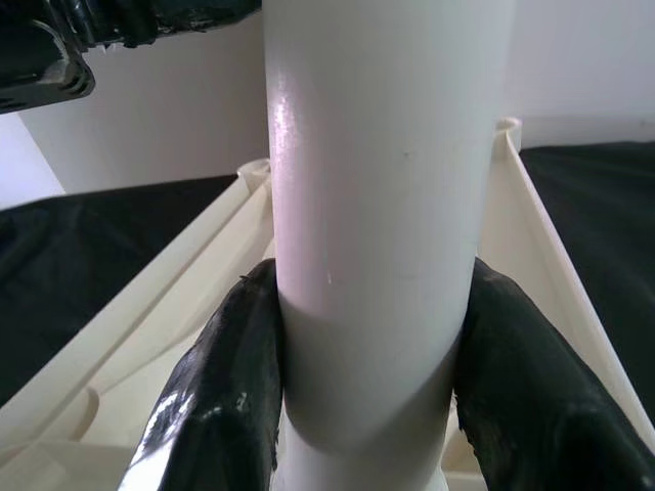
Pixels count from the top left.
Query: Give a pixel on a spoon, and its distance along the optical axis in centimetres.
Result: Can't see any spoon
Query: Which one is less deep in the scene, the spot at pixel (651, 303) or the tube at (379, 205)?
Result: tube at (379, 205)
